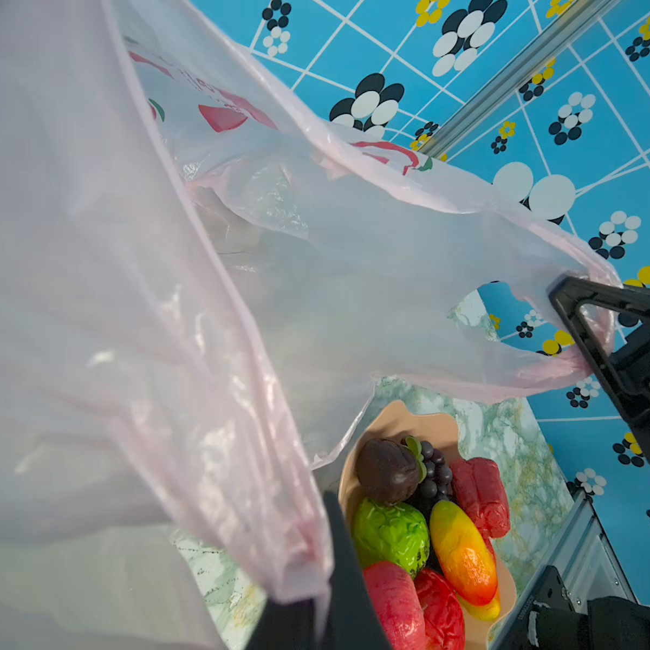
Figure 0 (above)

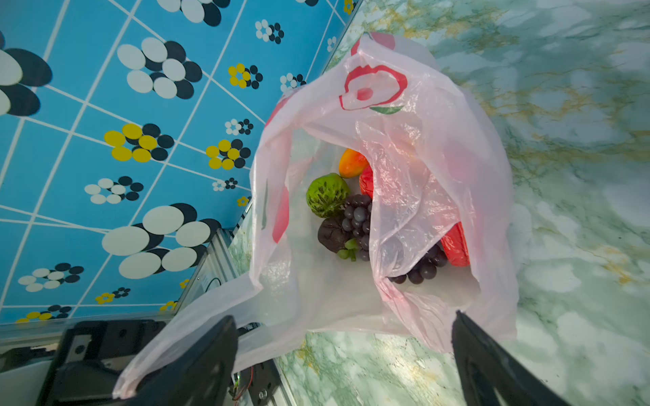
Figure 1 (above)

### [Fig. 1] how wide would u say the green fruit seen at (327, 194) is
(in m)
0.068 meters

